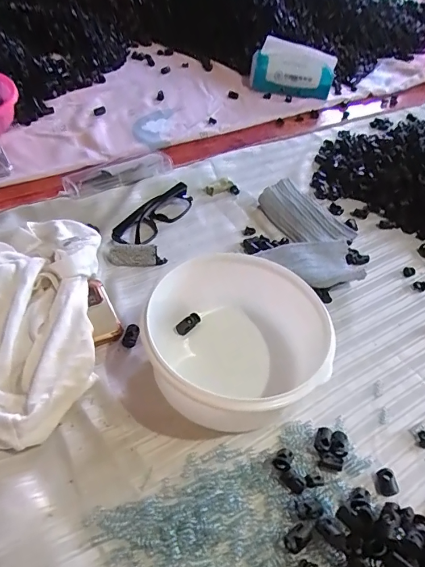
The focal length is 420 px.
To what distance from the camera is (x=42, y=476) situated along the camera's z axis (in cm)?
32.6

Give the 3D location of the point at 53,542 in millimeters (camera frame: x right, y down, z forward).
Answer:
(-114, 185, 292)

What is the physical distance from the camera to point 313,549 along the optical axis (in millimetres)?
306

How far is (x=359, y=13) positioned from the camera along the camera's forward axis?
1095mm

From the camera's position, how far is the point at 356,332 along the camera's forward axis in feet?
1.521

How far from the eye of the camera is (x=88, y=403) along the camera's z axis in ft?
1.229

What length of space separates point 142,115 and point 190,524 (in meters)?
0.758

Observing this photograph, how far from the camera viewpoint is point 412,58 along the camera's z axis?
43.42 inches

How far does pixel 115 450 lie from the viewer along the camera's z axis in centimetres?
34.8

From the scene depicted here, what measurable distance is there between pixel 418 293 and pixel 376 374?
145 millimetres

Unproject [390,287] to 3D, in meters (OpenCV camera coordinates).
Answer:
(0.215, 0.005, 0.517)

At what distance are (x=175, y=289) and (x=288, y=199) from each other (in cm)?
24.4

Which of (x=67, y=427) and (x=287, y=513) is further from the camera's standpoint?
(x=67, y=427)

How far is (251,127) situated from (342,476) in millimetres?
670

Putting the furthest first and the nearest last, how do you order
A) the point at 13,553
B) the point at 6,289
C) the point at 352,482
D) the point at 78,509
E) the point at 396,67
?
the point at 396,67
the point at 6,289
the point at 352,482
the point at 78,509
the point at 13,553

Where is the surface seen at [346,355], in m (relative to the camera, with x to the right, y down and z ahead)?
(0.138, 0.074, 0.437)

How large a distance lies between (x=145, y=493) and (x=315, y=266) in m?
0.298

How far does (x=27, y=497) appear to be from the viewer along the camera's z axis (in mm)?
311

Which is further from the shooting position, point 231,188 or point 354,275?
point 231,188

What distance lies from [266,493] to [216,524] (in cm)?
4.7

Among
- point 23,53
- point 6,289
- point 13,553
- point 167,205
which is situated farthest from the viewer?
point 23,53

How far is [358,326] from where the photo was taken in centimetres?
46.9

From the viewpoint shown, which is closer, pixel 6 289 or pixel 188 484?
pixel 188 484
